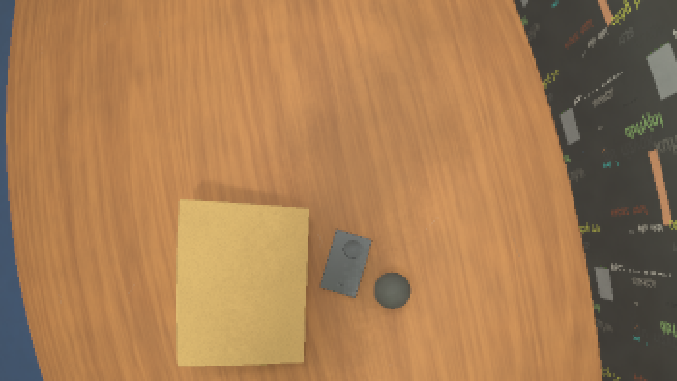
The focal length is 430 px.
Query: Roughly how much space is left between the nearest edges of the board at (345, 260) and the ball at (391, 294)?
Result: About 0.017m
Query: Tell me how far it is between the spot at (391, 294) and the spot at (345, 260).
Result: About 0.067m
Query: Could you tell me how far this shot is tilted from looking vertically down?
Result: About 8 degrees
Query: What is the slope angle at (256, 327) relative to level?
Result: About 28 degrees
